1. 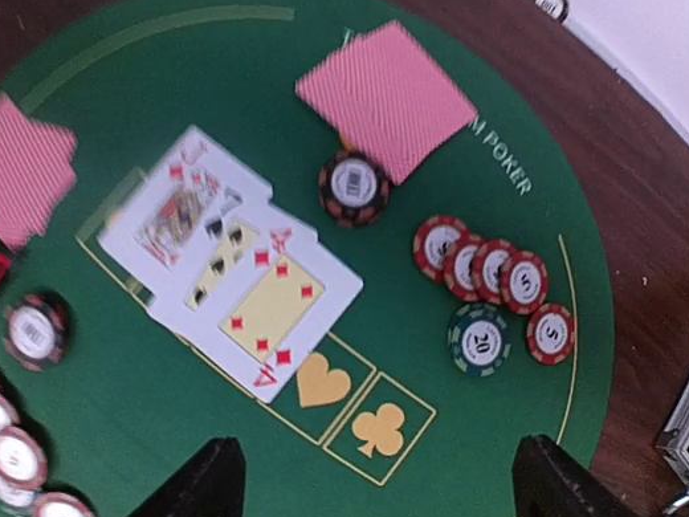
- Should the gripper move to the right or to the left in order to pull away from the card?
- Right.
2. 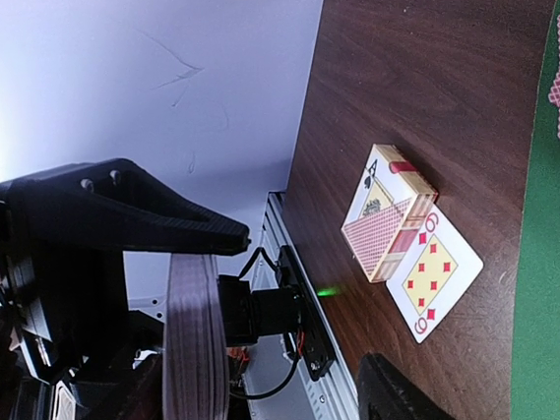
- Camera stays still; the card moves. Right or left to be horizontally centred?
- Left.
